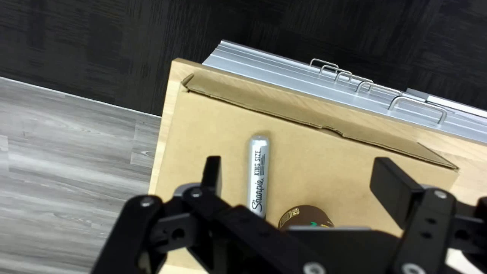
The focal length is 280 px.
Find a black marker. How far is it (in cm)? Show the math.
Pixel: (258, 177)
Opposite edges: (248, 176), (267, 176)
Size in pixels = 267 − 248 = 19 px
Actual size ≈ 2.0 cm
Depth = focal length × actual size ÷ size in pixels = 280 × 2.0 ÷ 19 = 29.5 cm
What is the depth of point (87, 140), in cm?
129.7
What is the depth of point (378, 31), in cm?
119.0
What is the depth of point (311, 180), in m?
0.309
